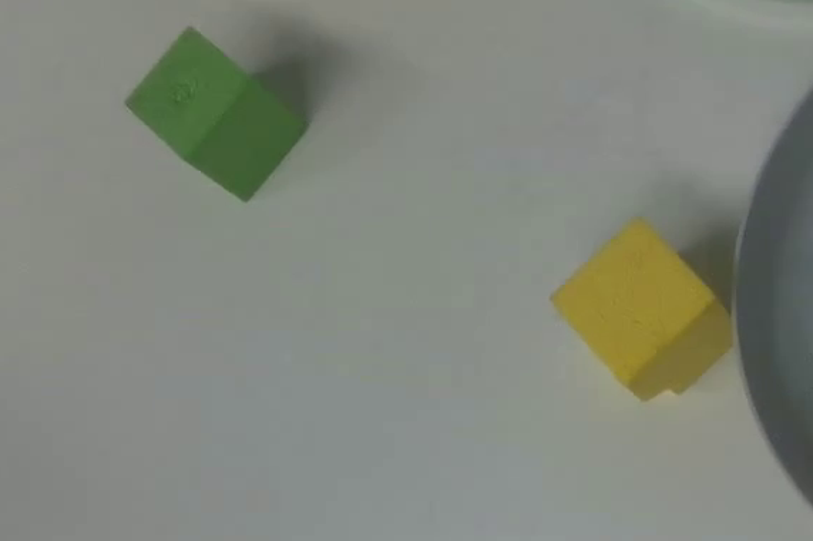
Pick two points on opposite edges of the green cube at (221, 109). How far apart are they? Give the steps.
True size ≈ 3.4 cm
Opposite edges: (181, 157), (250, 75)
Size in pixels = √((250 - 181)² + (157 - 75)²) = 107 px
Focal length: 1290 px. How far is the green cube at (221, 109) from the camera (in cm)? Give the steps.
Depth = focal length · true size / size in pixels = 1290 · 3.4 / 107 = 41.0 cm
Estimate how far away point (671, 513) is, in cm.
36.8
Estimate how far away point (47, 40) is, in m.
0.491
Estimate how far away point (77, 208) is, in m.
0.468
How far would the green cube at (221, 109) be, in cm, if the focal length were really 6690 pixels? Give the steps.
Depth = focal length · true size / size in pixels = 6690 · 3.4 / 107 = 212.6 cm
